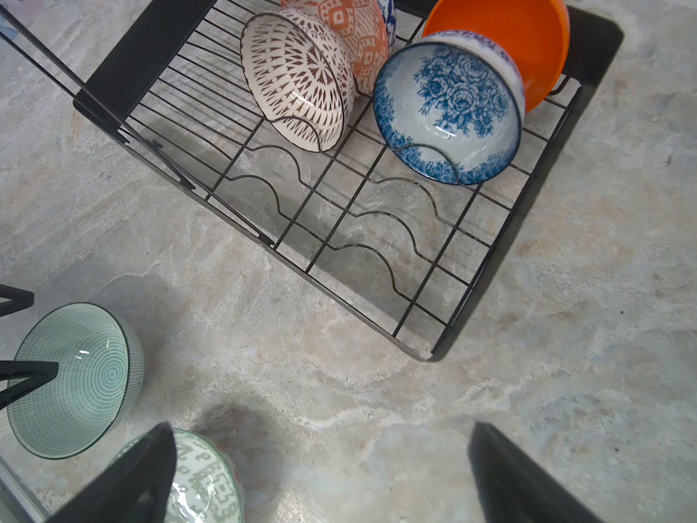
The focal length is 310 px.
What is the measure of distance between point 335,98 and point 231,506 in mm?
328

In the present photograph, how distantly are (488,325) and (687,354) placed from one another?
14.1 centimetres

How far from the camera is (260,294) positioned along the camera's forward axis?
30.0 cm

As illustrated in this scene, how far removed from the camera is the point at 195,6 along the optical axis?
0.352 m

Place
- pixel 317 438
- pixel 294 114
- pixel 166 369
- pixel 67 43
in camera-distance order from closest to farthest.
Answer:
1. pixel 317 438
2. pixel 166 369
3. pixel 294 114
4. pixel 67 43

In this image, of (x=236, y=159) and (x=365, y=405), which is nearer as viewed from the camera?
(x=365, y=405)

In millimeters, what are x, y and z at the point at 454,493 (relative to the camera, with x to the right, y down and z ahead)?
(81, 169, 249)

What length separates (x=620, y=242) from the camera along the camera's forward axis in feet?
0.938

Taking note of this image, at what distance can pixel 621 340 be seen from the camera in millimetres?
268

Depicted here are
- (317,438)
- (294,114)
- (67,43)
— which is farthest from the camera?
(67,43)

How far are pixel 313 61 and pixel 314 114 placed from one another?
0.044 meters

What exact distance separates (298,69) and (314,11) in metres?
0.061

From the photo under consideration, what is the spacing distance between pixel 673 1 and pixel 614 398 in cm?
36.7

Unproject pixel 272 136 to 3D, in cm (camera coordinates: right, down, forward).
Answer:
(-8.6, -12.9, 34.0)

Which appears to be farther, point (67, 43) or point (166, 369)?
point (67, 43)

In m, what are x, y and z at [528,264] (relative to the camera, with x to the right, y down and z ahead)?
(0.156, 0.002, 0.287)

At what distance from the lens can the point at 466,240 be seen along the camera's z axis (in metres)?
0.297

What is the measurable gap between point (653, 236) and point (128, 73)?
0.524 m

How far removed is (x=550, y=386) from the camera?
0.263m

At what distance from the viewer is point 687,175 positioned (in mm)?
296

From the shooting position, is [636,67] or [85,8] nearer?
[636,67]

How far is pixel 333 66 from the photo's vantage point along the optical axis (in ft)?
0.767

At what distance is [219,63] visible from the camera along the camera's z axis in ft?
1.223
